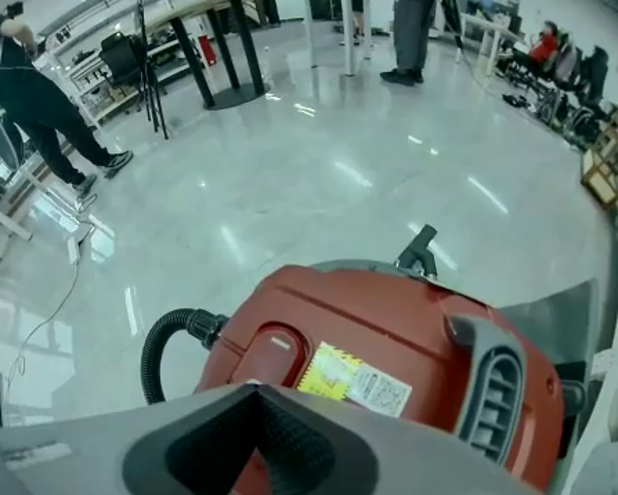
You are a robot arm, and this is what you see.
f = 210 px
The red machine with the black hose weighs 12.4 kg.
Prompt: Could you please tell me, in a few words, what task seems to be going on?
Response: Possibly handling a vacuum cleaner

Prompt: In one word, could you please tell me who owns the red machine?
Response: Unknown

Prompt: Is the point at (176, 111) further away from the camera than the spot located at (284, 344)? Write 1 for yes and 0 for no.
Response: 1

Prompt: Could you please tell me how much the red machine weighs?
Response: 12.4 kg

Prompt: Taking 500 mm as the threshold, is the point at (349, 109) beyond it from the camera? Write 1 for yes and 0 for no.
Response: 1

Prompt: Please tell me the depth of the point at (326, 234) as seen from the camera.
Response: Roughly 684 mm.

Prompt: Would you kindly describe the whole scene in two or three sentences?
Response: A red machine with a black ribbed hose, which looks like a vacuum cleaner, sits close to the camera on a shiny pale floor. Behind it is a workspace with tables, a tripod and shelves. A few people are standing or sitting around the room.

